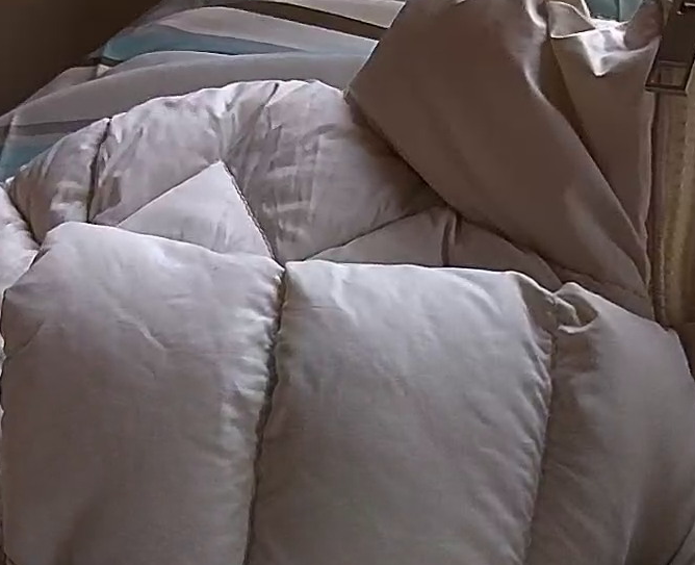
point-to-point distance the surface at (204, 213)–the surface at (622, 369) = 9.7 centimetres
closest between the surface at (622, 369) and the surface at (286, 44) = the surface at (622, 369)
front-most of the surface at (664, 511), the surface at (692, 231) = the surface at (664, 511)
